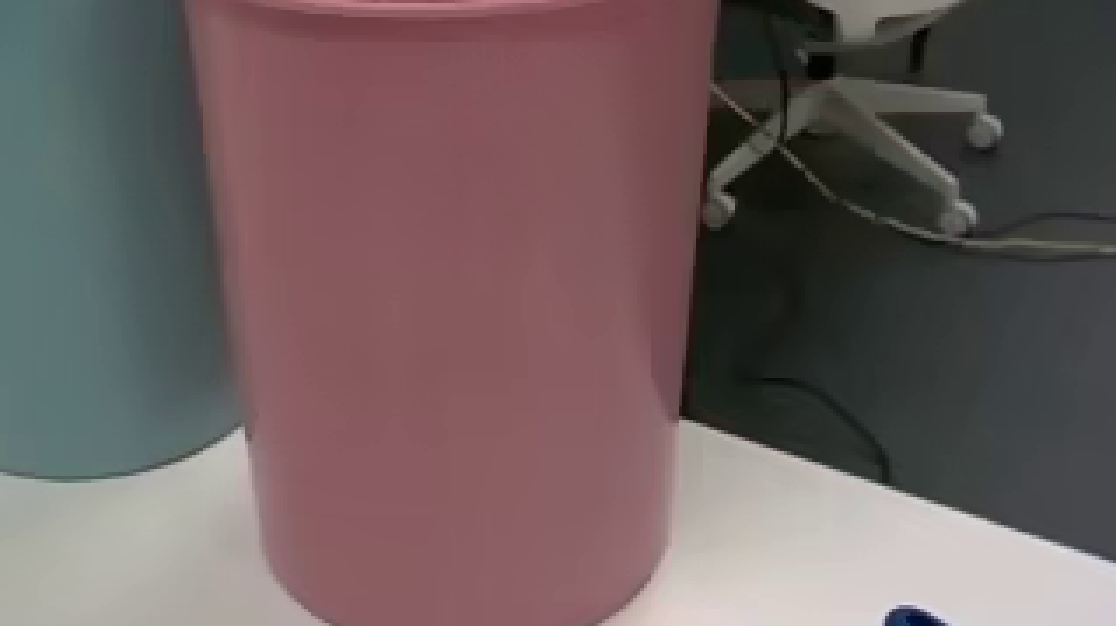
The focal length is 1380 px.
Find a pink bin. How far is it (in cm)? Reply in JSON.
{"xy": [460, 229], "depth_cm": 36.4}
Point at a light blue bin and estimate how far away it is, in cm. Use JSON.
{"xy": [19, 141], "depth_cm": 46.4}
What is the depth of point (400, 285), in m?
0.377
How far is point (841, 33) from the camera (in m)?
2.243
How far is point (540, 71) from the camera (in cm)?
34.1
